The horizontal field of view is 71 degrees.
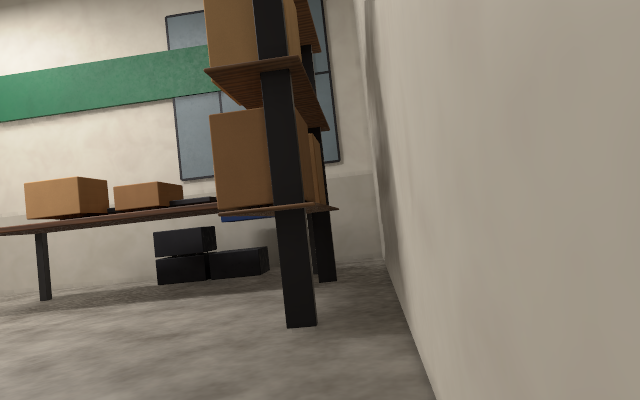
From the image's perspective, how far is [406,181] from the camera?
1.353m

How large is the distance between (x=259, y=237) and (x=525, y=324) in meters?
5.234

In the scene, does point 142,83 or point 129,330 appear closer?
point 129,330

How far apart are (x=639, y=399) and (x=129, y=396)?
5.215 feet

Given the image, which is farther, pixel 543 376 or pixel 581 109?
pixel 543 376

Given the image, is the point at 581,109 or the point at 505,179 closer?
the point at 581,109

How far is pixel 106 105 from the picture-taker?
5763 mm

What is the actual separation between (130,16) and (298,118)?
14.965ft

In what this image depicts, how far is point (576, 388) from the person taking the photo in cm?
31.0

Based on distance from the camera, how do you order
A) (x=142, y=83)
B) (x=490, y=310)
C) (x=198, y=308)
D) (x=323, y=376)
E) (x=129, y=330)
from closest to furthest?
(x=490, y=310)
(x=323, y=376)
(x=129, y=330)
(x=198, y=308)
(x=142, y=83)

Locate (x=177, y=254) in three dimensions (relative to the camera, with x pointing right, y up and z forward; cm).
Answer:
(-153.8, -58.8, 487.1)

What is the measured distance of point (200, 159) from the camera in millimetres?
5652

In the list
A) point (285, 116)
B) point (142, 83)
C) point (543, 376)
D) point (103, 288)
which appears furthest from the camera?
point (142, 83)

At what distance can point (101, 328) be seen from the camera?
2756mm

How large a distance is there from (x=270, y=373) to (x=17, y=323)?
270.6 centimetres

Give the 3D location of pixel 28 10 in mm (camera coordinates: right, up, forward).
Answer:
(-3872, 2517, 5996)

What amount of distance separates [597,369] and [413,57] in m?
0.745

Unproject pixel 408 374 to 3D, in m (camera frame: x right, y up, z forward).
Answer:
(0.278, -0.548, 1.417)

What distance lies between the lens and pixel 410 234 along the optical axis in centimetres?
142.0

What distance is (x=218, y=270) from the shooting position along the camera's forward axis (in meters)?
4.818

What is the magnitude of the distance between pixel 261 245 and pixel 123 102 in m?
2.540

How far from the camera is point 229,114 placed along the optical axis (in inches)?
91.70

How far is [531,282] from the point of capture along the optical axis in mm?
375
